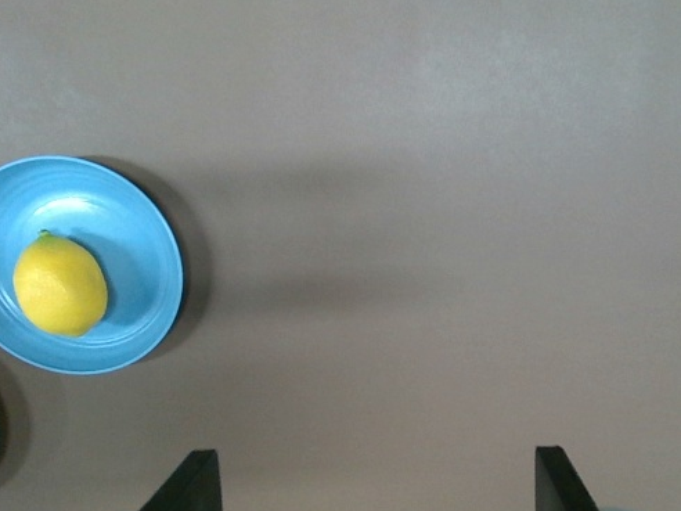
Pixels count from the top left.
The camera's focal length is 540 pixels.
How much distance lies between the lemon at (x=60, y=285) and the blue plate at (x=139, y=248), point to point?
That's roughly 70 mm.

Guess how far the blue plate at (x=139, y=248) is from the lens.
Depth: 480 mm.

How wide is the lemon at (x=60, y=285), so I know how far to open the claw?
Around 81 mm, I'd say.

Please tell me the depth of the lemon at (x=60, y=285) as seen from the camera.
Its depth is about 432 mm.

